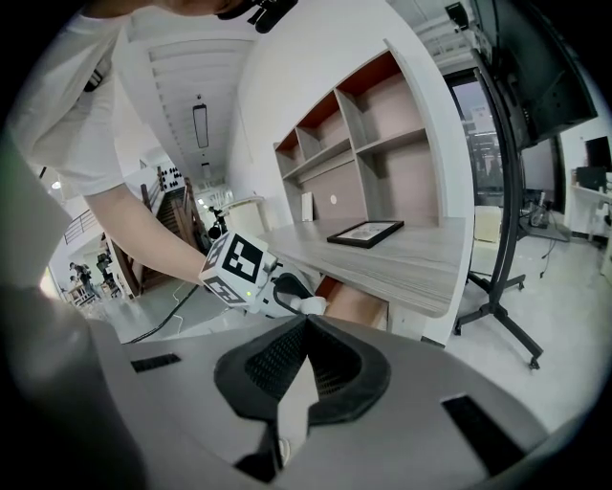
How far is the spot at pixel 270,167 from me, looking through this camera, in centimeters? 135.8 cm
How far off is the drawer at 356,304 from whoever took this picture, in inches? 13.0 in
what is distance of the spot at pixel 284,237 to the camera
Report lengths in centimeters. 67.3 cm
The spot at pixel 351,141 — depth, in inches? 17.3 in
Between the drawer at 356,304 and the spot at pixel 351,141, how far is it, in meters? 0.527 m
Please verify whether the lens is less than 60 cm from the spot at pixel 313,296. yes
